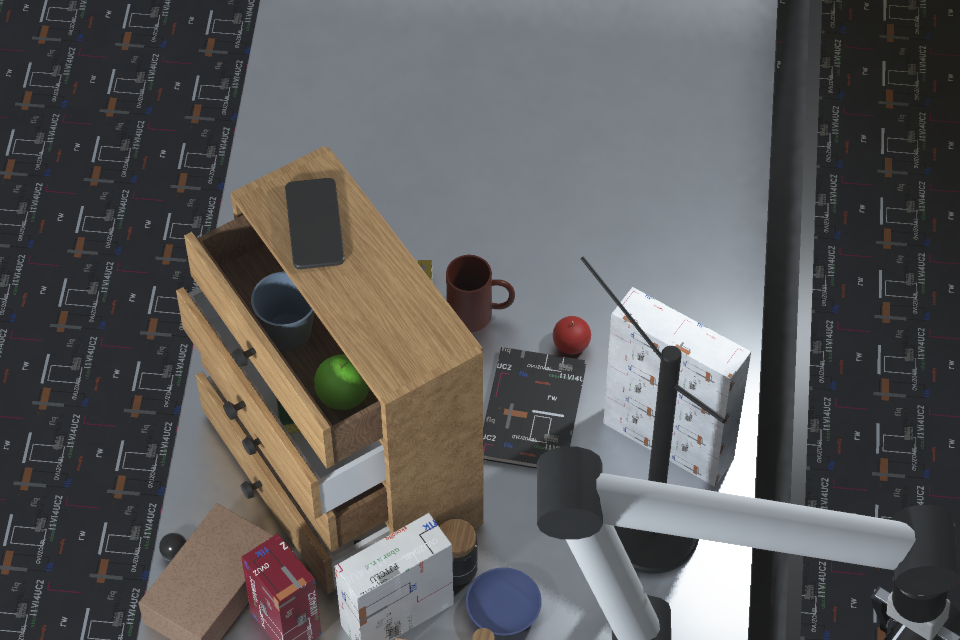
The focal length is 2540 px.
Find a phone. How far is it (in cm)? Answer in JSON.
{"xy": [314, 223], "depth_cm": 351.4}
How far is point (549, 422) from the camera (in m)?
3.883
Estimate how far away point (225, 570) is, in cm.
368.5
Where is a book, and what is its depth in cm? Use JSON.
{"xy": [531, 406], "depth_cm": 389.9}
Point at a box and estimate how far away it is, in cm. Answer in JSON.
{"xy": [700, 375], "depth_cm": 362.2}
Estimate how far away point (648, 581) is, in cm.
374.8
